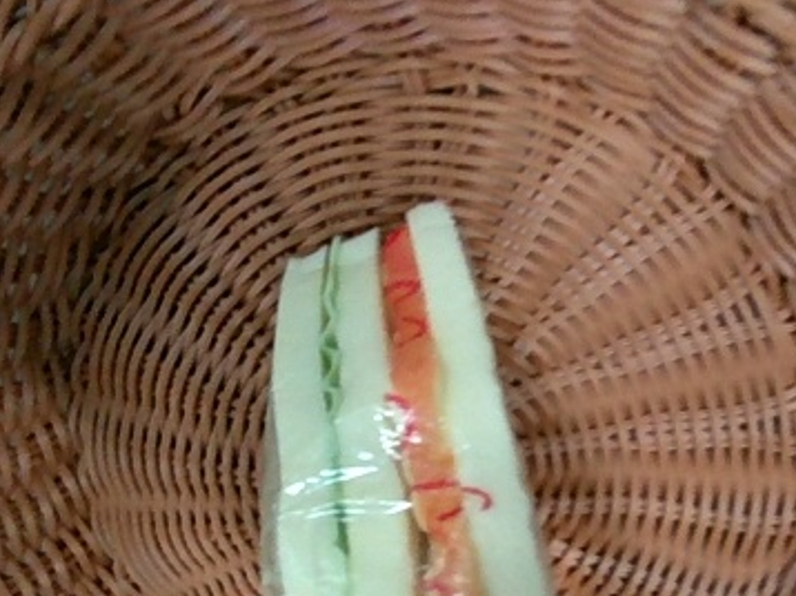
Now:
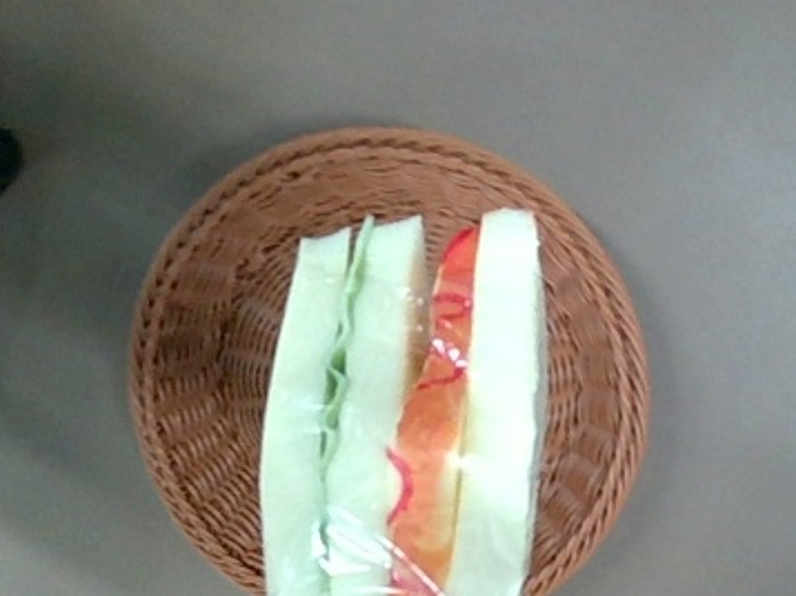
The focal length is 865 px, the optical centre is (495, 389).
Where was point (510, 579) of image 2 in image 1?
moved
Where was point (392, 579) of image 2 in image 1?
moved
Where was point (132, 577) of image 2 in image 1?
out of view
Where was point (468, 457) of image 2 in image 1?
moved
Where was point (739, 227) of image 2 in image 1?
out of view
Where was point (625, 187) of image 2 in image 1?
out of view
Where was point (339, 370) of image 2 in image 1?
moved
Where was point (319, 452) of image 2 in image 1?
moved
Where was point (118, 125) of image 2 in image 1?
out of view
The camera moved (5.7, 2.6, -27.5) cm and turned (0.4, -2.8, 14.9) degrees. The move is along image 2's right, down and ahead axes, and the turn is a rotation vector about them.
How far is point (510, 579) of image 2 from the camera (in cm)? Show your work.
Same point in image 1: it moved, so can't triangulate
Estimated depth ≈ 13.5 cm
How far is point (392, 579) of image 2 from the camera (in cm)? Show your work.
Same point in image 1: it moved, so can't triangulate
Estimated depth ≈ 13.2 cm
